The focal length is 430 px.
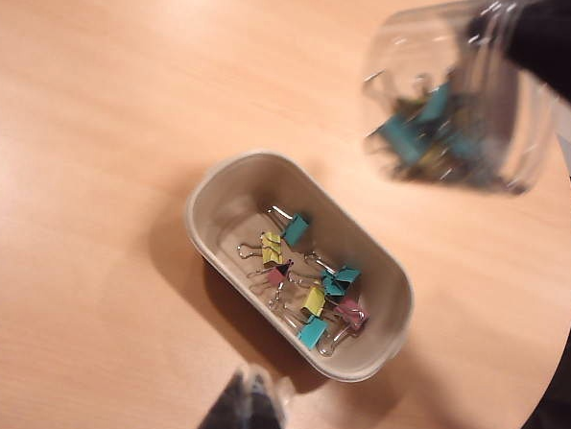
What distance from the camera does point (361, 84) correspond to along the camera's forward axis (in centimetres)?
50.5

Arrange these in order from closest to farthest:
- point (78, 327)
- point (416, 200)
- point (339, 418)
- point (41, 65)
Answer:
point (78, 327)
point (339, 418)
point (41, 65)
point (416, 200)

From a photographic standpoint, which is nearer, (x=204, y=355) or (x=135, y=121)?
(x=204, y=355)

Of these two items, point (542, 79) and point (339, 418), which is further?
point (339, 418)

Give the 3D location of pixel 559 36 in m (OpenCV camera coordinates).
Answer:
(0.133, -0.086, 0.211)

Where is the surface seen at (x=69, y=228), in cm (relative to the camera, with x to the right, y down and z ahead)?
(-16.2, 1.1, 32.9)

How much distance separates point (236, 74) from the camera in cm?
44.9

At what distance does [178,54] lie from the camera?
435mm

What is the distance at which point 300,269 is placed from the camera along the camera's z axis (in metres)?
0.373

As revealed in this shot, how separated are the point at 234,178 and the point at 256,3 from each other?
0.260m

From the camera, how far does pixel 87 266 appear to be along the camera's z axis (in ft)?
1.057

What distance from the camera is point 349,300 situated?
36.5 cm

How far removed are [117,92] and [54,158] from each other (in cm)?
8.6

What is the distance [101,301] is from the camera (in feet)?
1.034

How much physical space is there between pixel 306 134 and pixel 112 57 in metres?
0.197

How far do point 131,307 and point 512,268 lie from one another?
0.381 meters

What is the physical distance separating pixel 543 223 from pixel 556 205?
40 mm

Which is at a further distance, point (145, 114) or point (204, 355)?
point (145, 114)

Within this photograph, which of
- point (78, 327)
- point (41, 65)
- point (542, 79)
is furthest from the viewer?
point (41, 65)

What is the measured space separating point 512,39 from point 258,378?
10.75 inches

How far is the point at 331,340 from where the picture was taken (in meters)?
0.357

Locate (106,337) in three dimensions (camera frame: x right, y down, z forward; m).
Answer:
(-0.125, 0.086, 0.306)

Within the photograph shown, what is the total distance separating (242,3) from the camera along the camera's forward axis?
0.496m
